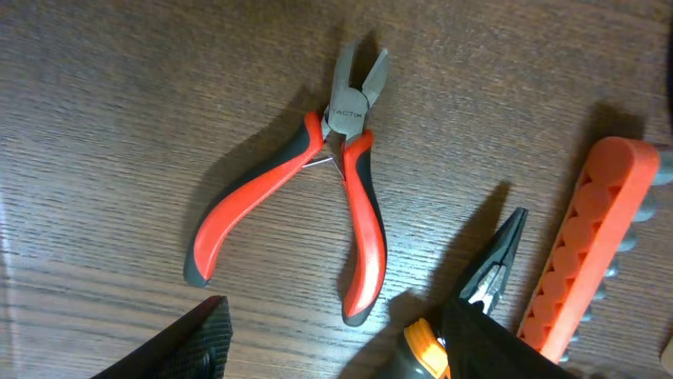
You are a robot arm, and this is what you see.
I'm trying to aim at the orange bit holder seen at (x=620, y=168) — tell me the sideways and up/down shift. 102 millimetres to the right, 27 millimetres up
Would moving the gripper 60 millimetres in its pointing direction leave it still before the pliers seen at (x=351, y=101)? True or false? False
Estimate the left/right move needed to align the gripper with the pliers seen at (x=351, y=101). 6 millimetres to the right
How much more forward travel do the fingers need to be level with the orange bit holder? 41 millimetres
vertical offset, wrist-cam image, gripper line to the pliers seen at (x=351, y=101) 50 millimetres up
